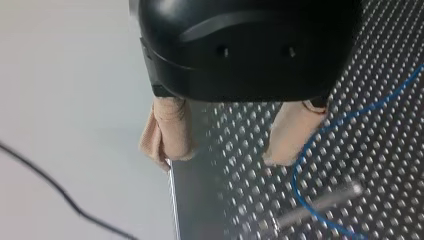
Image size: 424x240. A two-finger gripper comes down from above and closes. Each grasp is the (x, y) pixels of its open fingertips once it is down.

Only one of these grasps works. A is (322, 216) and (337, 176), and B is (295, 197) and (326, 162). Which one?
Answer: A

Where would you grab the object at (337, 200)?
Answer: [[324, 181], [346, 217]]

